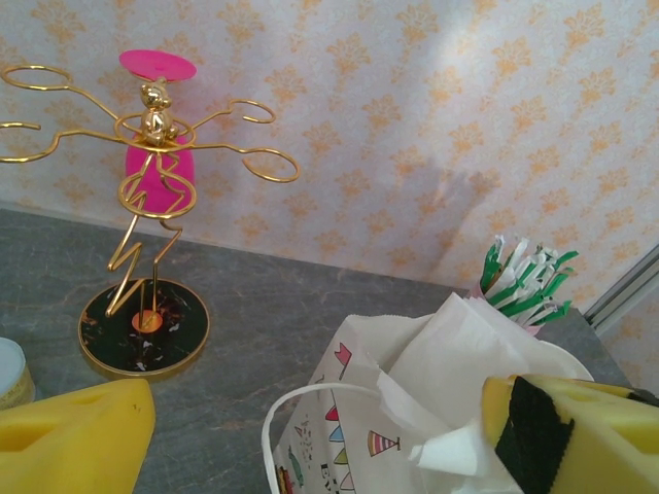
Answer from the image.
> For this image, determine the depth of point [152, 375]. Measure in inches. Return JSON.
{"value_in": 18.5}
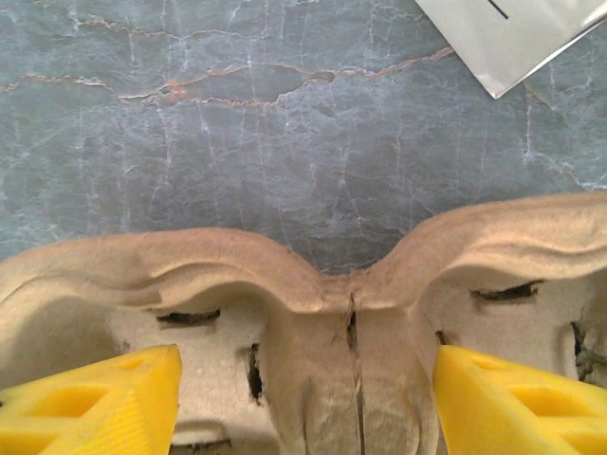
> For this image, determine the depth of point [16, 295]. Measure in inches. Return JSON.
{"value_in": 3.7}
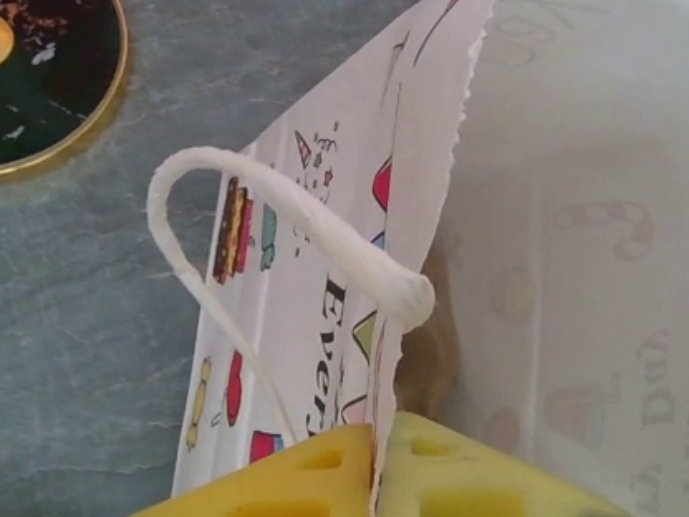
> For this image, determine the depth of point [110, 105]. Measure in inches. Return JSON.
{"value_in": 15.0}
